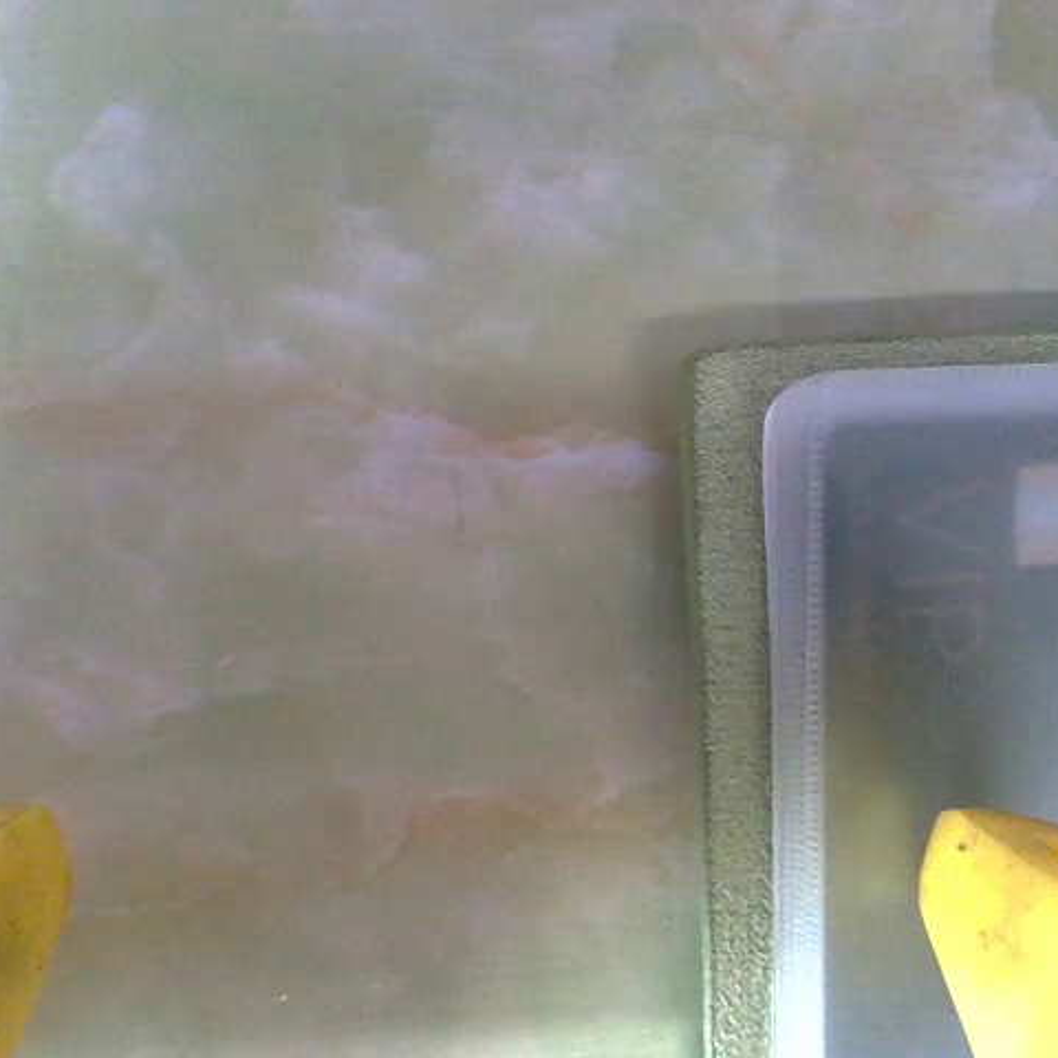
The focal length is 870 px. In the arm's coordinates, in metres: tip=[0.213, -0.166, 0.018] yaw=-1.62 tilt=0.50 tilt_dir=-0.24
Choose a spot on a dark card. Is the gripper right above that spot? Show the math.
Dark card: pixel (1015, 618)
Where the gripper would land: (486, 776)
Error right in the image ≈ 0.061 m
Error up in the image ≈ 0.019 m
Image right, in the arm's axes = (cos(yaw), sin(yaw)) = (cos(-1.62), sin(-1.62)) = (-0.049, -0.999)
Image up, in the arm's axes = (-sin(yaw), cos(yaw)) = (0.999, -0.049)
Move = error right × image right + error up × image up = 0.061 × (-0.049, -0.999) + 0.019 × (0.999, -0.049) = (0.016, -0.062) m
Target = tip + move = (0.213, -0.166) + (0.016, -0.062) = (0.229, -0.228) m
Length of the move = √(0.016² + (-0.062)²) = 0.064 m
Lined up (within 0.02 m)? 0.064 ≥ 0.02, so no
